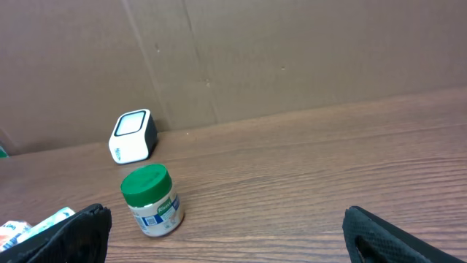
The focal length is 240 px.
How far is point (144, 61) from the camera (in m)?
0.61
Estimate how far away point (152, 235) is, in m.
0.33
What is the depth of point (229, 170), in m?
0.44
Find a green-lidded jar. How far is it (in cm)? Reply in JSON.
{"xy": [147, 187], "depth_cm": 30.5}
